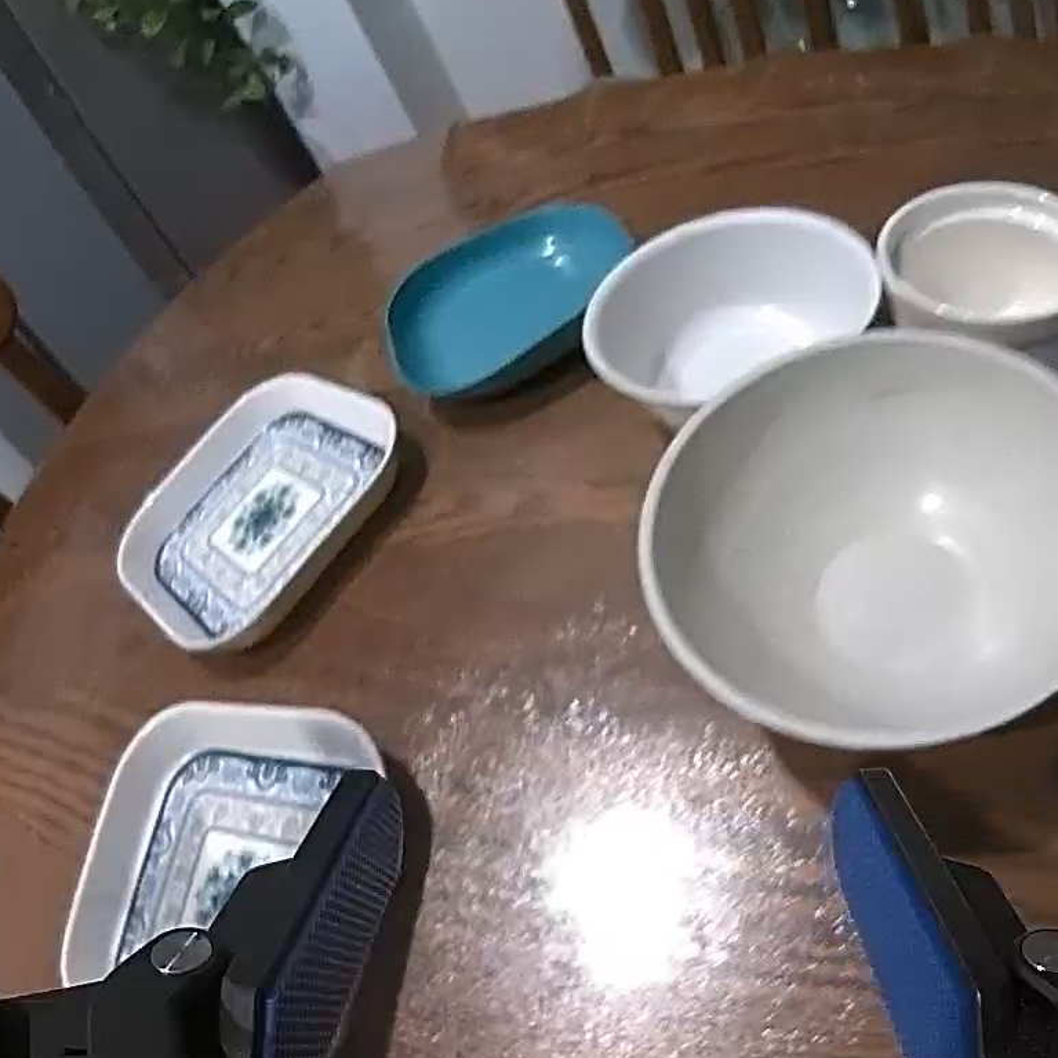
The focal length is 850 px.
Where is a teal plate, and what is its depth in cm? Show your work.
Pixel: (486, 313)
Edges: (392, 360), (630, 241)
Span in the image = sqrt((630 - 392)**2 + (360 - 241)**2) = 266 px
Physical span ~ 13.4 cm
Distance from the camera = focal length * physical span / span in the image = 850 * 13.4 / 266 = 42.8 cm
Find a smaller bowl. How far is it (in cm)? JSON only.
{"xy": [1007, 264], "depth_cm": 29.0}
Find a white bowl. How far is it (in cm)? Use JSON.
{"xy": [891, 544], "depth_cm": 27.4}
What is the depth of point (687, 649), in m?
0.220
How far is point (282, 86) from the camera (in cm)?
126.6
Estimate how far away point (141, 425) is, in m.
0.521
